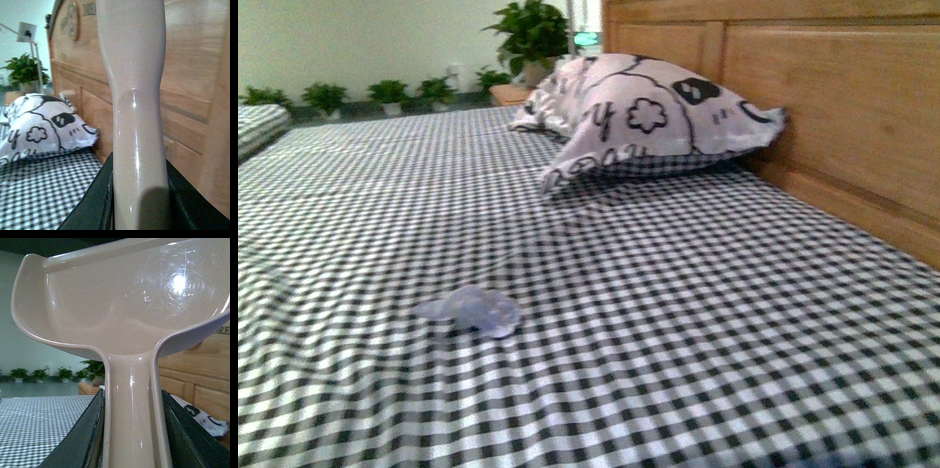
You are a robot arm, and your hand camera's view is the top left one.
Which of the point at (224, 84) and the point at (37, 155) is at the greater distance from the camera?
point at (37, 155)
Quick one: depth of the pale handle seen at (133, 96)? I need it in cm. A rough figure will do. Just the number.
9
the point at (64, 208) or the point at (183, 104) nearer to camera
point at (183, 104)
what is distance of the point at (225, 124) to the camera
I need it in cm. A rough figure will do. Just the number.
27
